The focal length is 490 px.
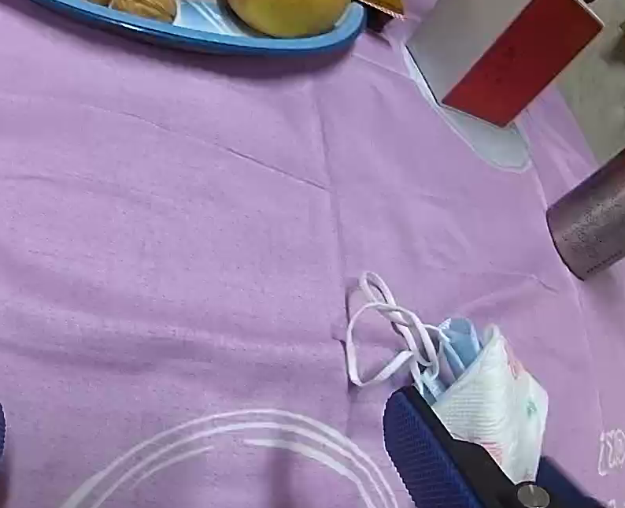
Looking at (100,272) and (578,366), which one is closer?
(100,272)

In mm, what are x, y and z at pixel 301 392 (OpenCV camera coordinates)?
(-3, 54, 186)

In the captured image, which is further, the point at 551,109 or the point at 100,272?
the point at 551,109

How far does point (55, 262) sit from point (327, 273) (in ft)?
0.387

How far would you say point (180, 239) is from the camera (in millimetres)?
191

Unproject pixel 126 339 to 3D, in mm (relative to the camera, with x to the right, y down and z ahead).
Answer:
(-65, 31, 160)

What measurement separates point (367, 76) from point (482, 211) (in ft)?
0.406

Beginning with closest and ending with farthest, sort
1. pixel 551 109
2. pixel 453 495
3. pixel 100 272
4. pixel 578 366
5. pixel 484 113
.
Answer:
pixel 453 495 < pixel 100 272 < pixel 578 366 < pixel 484 113 < pixel 551 109

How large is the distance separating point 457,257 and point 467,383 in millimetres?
114

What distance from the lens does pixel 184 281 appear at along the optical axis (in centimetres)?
18.3

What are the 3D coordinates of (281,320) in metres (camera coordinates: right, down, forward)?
(-0.012, 0.027, 0.197)

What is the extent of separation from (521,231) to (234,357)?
0.842 feet

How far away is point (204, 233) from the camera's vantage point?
0.198 m

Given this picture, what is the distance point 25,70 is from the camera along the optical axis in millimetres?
190

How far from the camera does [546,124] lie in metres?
0.500

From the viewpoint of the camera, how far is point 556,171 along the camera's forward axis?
447 millimetres

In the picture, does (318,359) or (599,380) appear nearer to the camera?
(318,359)

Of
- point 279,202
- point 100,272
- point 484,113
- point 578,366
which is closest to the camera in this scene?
point 100,272

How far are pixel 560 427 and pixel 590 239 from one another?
15.3 centimetres

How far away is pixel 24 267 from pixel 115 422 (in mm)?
65

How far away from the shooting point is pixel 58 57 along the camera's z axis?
0.202 metres

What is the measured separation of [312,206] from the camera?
238 mm

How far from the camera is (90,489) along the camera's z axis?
0.425ft
